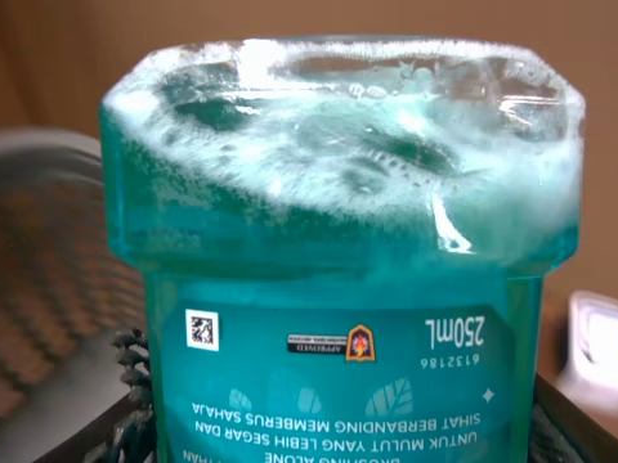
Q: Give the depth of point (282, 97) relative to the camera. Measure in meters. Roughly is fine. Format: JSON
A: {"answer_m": 0.07}
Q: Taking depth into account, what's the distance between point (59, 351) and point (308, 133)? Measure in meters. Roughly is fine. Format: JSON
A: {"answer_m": 0.51}
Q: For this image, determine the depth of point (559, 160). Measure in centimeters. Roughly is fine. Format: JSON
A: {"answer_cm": 6}
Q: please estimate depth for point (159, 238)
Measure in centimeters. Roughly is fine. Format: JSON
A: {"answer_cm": 7}
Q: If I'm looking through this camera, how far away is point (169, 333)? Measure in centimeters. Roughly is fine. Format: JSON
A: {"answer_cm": 7}
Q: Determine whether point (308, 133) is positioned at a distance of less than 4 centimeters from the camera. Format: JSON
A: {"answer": false}
